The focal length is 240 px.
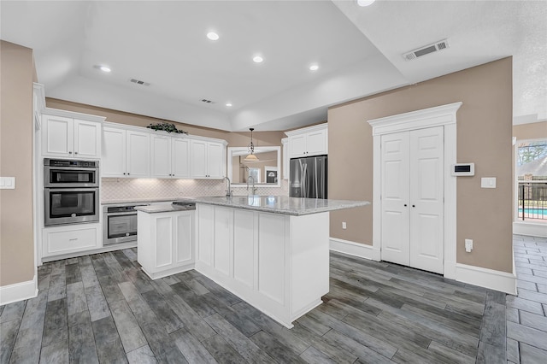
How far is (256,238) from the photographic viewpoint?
2.39 meters

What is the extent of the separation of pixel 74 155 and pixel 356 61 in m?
4.94

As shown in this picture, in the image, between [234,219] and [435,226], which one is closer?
[234,219]

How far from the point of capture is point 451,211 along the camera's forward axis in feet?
10.2

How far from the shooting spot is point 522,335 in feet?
6.41

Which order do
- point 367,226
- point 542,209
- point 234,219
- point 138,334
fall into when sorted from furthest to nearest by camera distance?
point 542,209 > point 367,226 > point 234,219 > point 138,334

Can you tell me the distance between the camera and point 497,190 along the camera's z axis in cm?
281

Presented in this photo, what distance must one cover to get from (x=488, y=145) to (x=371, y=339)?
2.68 m

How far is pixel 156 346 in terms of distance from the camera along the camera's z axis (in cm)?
180

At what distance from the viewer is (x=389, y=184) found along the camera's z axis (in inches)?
145

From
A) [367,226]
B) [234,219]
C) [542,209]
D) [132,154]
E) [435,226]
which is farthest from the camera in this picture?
[542,209]

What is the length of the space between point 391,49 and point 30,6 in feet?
11.8

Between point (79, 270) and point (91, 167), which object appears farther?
point (91, 167)

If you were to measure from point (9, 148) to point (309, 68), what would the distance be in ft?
13.3

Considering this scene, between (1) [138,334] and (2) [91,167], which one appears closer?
(1) [138,334]

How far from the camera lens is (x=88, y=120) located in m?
4.16

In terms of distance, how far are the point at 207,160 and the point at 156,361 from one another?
16.0 ft

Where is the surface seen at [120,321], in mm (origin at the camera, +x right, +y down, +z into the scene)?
(-1375, 1260, 2127)

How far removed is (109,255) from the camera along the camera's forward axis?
13.7ft

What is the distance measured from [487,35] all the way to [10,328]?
204 inches

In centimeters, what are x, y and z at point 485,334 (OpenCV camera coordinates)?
(176, 126, 196)

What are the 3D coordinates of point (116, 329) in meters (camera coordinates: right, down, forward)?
(-1.34, 1.26, 2.02)

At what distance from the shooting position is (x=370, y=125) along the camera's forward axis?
3.88 meters
